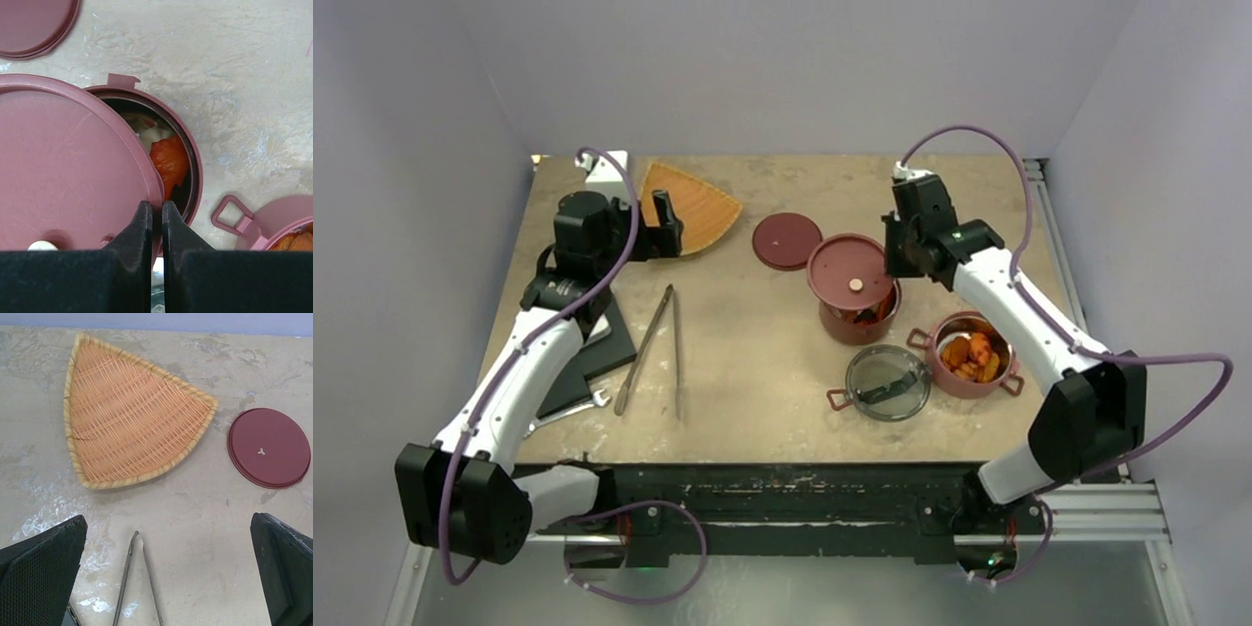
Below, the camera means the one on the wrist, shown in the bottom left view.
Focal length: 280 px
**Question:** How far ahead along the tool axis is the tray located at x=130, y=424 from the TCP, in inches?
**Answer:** 10.2 inches

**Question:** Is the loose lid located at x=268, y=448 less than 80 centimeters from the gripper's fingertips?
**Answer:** yes

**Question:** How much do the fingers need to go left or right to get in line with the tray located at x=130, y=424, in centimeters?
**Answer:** left: 8.1 centimeters

